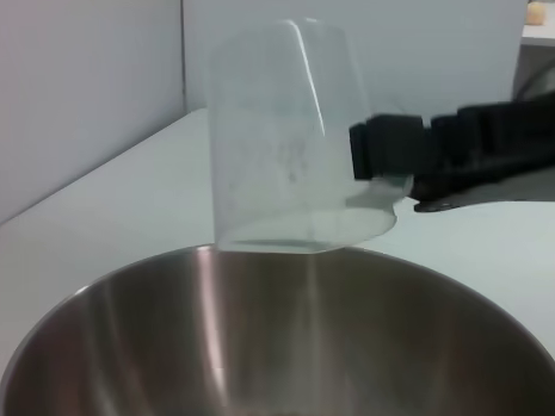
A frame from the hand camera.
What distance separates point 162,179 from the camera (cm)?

69.3 cm.

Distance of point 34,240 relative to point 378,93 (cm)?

45.7 cm.

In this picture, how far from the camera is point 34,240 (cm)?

57.3 cm.

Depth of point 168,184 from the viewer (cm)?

68.4 cm.

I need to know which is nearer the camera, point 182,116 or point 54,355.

Point 54,355.

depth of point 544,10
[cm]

172.2 cm.

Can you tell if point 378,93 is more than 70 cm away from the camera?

Yes.

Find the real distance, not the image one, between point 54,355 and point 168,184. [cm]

37.7 cm.

